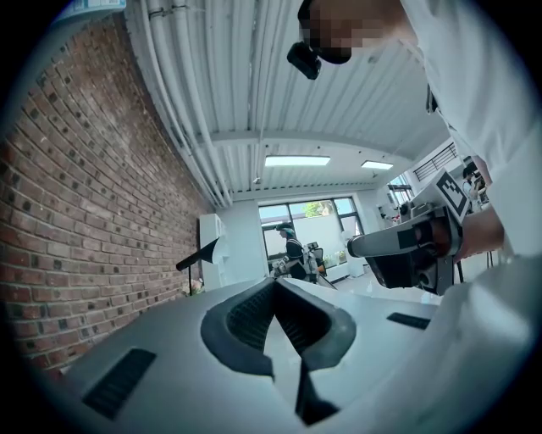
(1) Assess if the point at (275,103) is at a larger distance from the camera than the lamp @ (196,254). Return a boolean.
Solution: true
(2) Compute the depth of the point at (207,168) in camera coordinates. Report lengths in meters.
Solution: Close to 1.72 meters.
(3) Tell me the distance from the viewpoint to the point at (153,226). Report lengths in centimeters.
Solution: About 84 centimeters.
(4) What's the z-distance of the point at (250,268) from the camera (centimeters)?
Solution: Approximately 288 centimeters.
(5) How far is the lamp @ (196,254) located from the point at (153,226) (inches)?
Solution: 26 inches
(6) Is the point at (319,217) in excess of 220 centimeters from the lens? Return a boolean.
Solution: true
